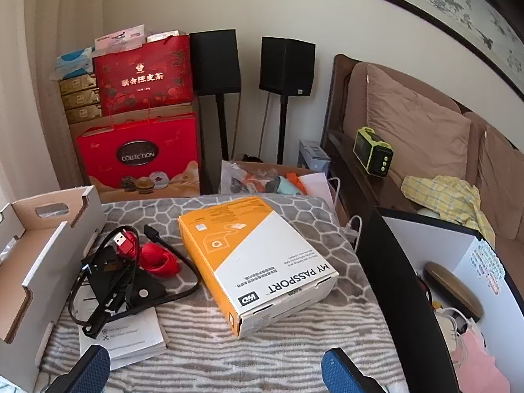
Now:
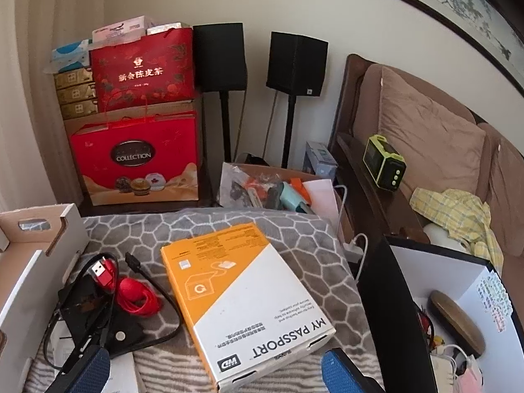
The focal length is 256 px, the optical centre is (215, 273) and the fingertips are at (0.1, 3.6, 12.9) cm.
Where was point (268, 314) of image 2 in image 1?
[278, 260]
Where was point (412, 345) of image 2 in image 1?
[413, 300]
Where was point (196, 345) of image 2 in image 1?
[214, 296]
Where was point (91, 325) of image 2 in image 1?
[114, 286]
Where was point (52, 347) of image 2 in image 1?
[76, 309]
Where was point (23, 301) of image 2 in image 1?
[48, 265]
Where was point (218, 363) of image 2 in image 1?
[238, 299]
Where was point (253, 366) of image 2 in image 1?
[270, 300]
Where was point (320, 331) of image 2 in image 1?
[325, 273]
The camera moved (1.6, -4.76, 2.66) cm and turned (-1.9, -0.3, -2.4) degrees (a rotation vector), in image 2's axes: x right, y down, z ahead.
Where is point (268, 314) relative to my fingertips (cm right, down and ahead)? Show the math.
Same point in image 1: (278, 260)
Lens distortion: small
Without the rotation = (278, 260) rotated by (1.9, 0.3, 2.4) degrees = (280, 254)
Disparity in y = 254 − 314 = -60 px
Pixels from centre = 254 − 273 = -19 px
Depth = (focal length × move down − pixels from centre × move ahead) ÷ disparity = (256 × (-4.76) − (-19) × 2.66) ÷ (-60) = (-1218.56 − (-50.54)) ÷ (-60) = -1168.02 ÷ (-60) = 19.5 cm
Right of the camera = (x − centre x) × depth ÷ focal length = (268 − 215) × 19.5 ÷ 256 = 4.0 cm
Down from the camera = (y − centre y) × depth ÷ focal length = (314 − 273) × 19.5 ÷ 256 = 3.1 cm
Offset = (right, down, depth) − fingertips = (4.0, 3.1, 19.5) − (0.1, 3.6, 12.9) = (3.9, -0.5, 6.6) cm
Between the fingers? no
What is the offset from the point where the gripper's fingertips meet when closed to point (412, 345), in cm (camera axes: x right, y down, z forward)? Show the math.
Same point in image 1: (413, 300)
Lens distortion: too large to triangulate
Depth ≈ 19.1 cm
Right of the camera ≈ 19.5 cm
Down from the camera ≈ 7.1 cm
Offset = (right, down, depth) − fingertips = (19.5, 7.1, 19.1) − (0.1, 3.6, 12.9) = (19.4, 3.5, 6.2) cm
Between the fingers? no
